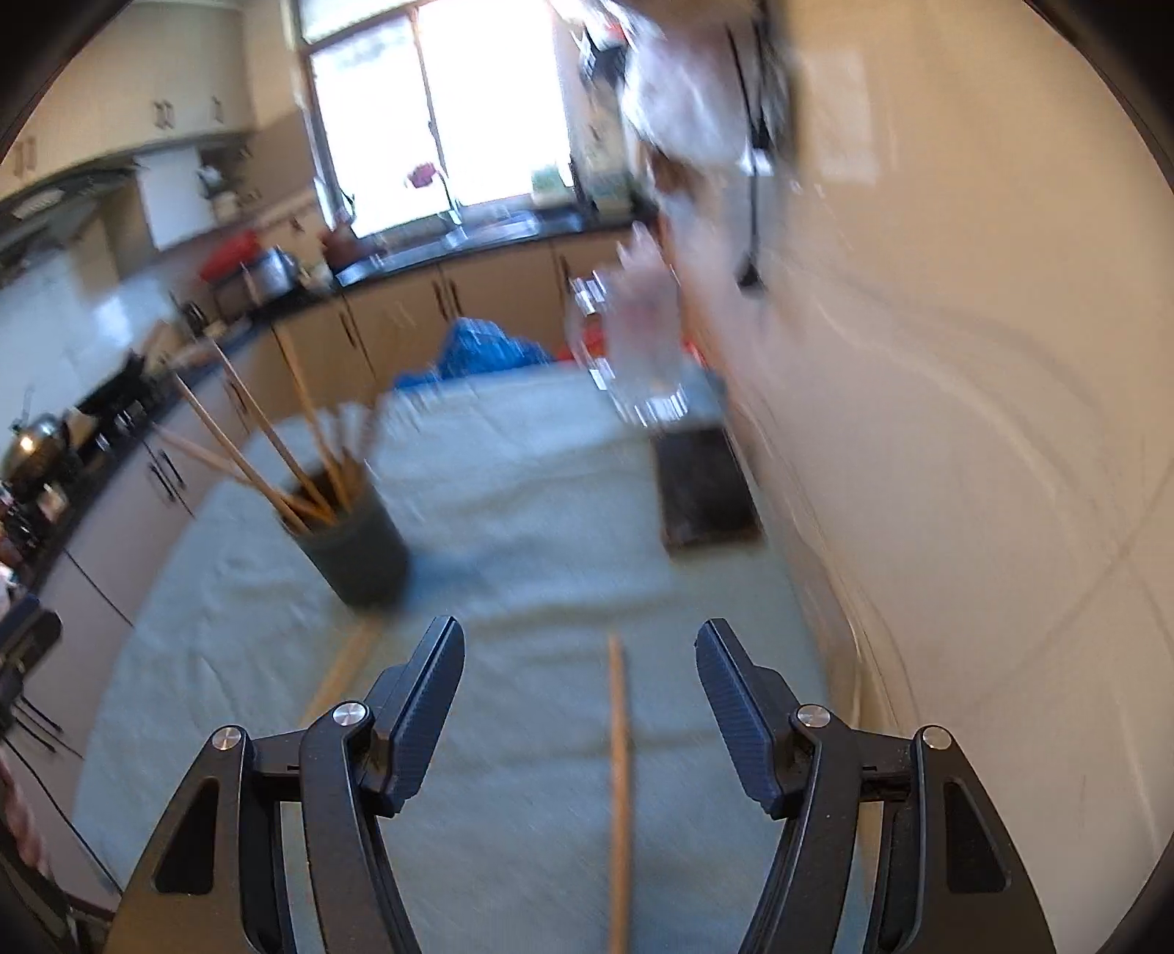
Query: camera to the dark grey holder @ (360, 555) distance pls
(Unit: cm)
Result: 29.7
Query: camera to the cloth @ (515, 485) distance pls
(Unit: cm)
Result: 42.0
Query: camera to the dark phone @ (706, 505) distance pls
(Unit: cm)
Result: 35.8
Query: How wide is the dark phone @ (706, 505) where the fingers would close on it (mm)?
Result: 76
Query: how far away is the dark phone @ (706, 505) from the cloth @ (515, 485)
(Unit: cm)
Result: 17.6
